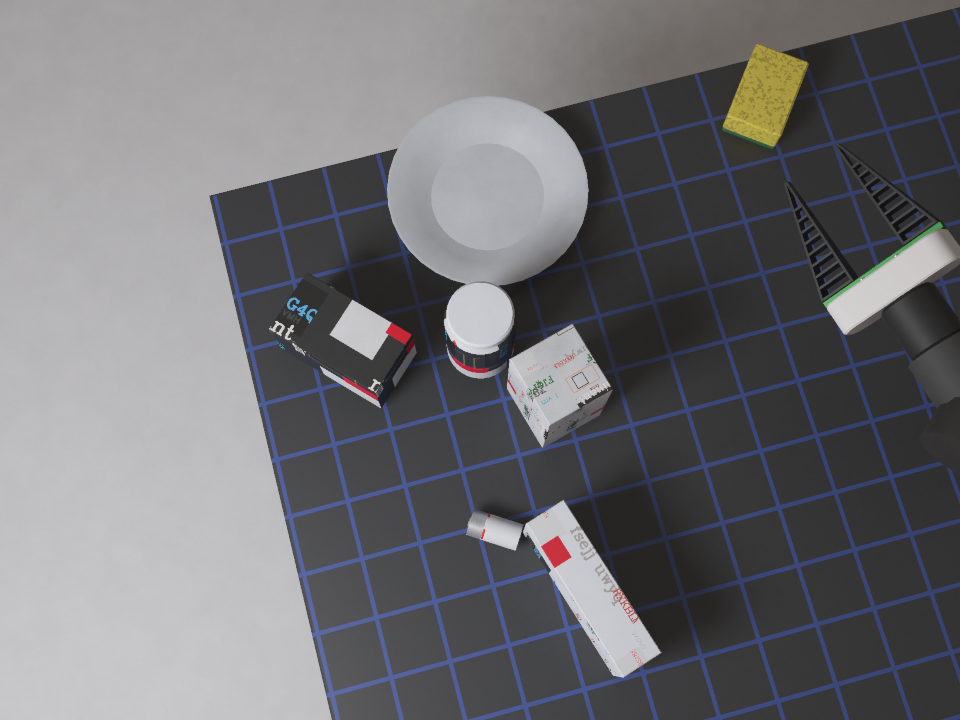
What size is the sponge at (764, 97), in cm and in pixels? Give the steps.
Physical span ≈ 9.4 cm
Edge pixels: (748, 140), (781, 53)
Apparent span = √((781 - 748)² + (140 - 53)²) = 93 px
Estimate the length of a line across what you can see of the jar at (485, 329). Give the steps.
Physical span ≈ 6.3 cm
Edge pixels: (445, 329), (515, 329)
Apparent span = 515 - 445 = 70 px
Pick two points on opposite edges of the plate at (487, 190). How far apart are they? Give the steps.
Physical span ≈ 20.2 cm
Edge pixels: (387, 190), (587, 190)
Apparent span = 587 - 387 = 200 px
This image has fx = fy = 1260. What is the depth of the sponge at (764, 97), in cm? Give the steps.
Distance = focal length · physical span / apparent span = 1260 · 9.4 / 93 = 127.4 cm
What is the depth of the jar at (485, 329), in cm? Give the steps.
Distance = focal length · physical span / apparent span = 1260 · 6.3 / 70 = 113.4 cm
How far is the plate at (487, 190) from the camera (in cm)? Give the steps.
Distance = focal length · physical span / apparent span = 1260 · 20.2 / 200 = 127.3 cm
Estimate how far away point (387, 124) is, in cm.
206.6
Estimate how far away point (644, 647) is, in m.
1.112
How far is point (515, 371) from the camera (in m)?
1.136
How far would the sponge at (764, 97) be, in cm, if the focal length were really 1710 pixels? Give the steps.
Distance = focal length · physical span / apparent span = 1710 · 9.4 / 93 = 172.8 cm
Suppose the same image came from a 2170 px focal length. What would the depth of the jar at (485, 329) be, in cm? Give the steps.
Distance = focal length · physical span / apparent span = 2170 · 6.3 / 70 = 195.3 cm
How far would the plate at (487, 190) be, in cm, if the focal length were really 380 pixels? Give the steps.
Distance = focal length · physical span / apparent span = 380 · 20.2 / 200 = 38.4 cm
